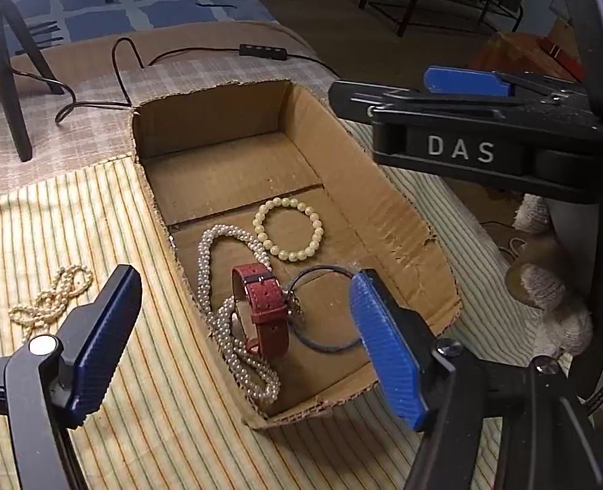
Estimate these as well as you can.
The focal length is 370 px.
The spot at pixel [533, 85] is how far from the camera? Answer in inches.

5.6 inches

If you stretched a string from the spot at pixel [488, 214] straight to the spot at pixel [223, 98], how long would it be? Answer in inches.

34.5 inches

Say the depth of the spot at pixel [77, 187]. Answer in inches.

10.5 inches

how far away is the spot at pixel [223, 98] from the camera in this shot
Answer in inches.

11.9 inches

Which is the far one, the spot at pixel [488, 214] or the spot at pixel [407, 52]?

the spot at pixel [407, 52]

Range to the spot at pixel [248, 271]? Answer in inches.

8.6 inches

